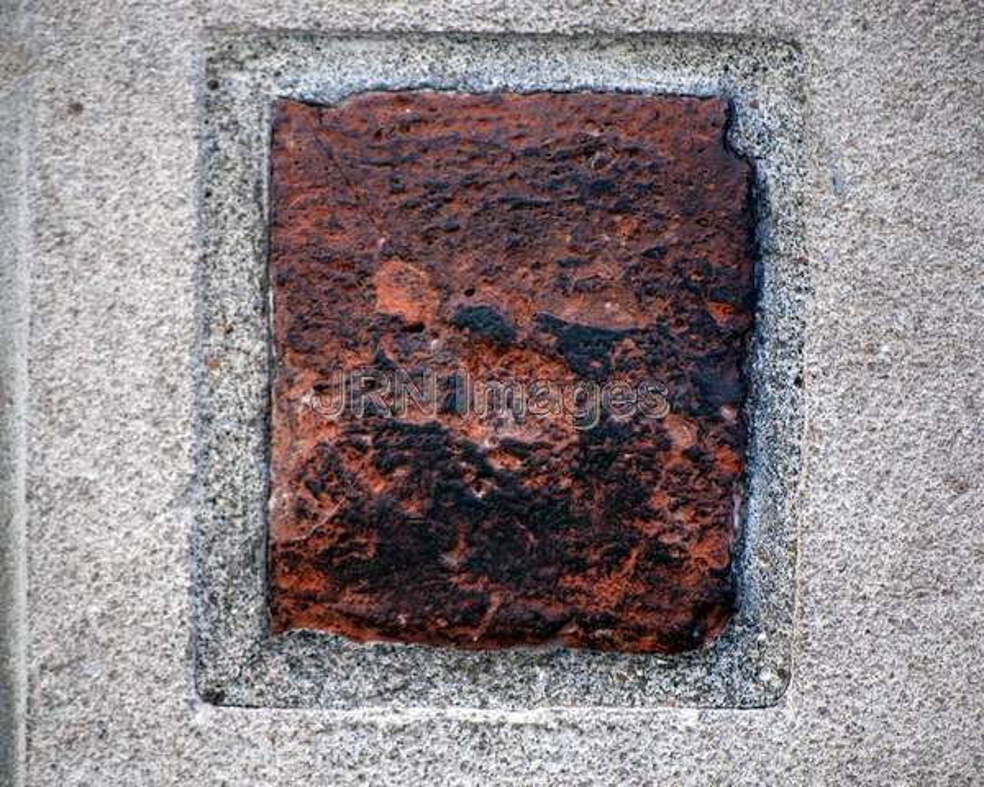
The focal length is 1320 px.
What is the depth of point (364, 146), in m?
0.483
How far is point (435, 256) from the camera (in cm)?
48.2
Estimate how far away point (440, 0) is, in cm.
49.9
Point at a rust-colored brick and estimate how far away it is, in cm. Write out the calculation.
Position in the image: (522, 309)
Endpoints: (502, 643), (512, 97)
Size in pixels = sqrt((512 - 502)^2 + (643 - 97)^2) = 546 px
Physical size: about 20.0 cm
Depth = focal length * physical size / size in pixels = 1320 * 20.0 / 546 = 48.4 cm
